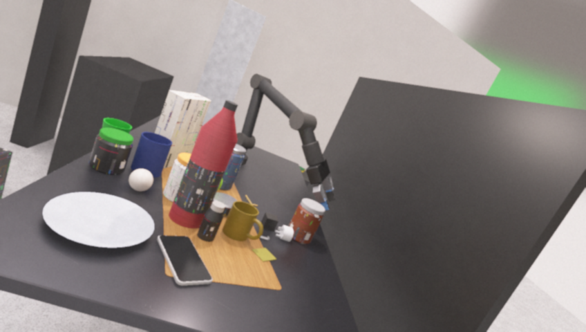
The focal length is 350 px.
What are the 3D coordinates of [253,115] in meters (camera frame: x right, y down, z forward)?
(-0.165, -0.211, 1.434)

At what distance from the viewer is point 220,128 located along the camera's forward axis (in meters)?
0.77

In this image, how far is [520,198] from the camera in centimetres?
60.4

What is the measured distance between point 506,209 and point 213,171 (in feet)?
1.95

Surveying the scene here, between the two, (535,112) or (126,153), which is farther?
(126,153)

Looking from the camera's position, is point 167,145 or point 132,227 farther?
point 167,145

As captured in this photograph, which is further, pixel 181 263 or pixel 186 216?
pixel 186 216

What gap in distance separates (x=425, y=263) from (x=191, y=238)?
53.1cm

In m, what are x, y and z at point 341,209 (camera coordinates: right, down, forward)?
(0.190, 0.174, 1.370)

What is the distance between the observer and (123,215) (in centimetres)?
75.2

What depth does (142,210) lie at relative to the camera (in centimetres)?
77.8

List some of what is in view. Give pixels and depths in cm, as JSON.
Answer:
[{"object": "plug", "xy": [285, 233], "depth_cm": 96.4}, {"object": "tile", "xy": [264, 254], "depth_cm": 85.1}, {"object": "mug", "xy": [151, 153], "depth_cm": 96.6}]

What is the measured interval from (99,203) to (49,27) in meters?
2.02

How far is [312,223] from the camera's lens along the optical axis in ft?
3.24

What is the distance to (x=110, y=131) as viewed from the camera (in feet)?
2.96

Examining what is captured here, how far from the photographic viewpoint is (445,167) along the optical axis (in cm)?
84.0

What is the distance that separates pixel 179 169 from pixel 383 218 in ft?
1.96

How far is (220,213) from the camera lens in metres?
0.79
